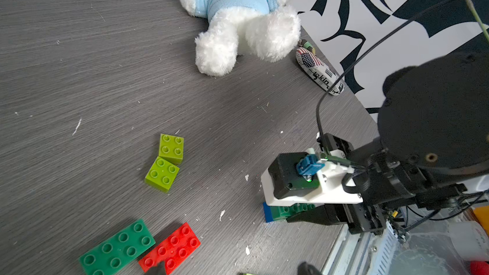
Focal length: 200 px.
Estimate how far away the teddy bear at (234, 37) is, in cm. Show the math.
Physical span ≈ 15.9 cm
Opposite edges: (196, 37), (299, 37)
Span in pixels = 299 - 196 = 103 px
Distance = focal length * physical span / span in pixels = 200 * 15.9 / 103 = 30.9 cm
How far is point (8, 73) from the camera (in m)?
0.229
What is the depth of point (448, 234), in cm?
54.2
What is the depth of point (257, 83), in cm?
42.2
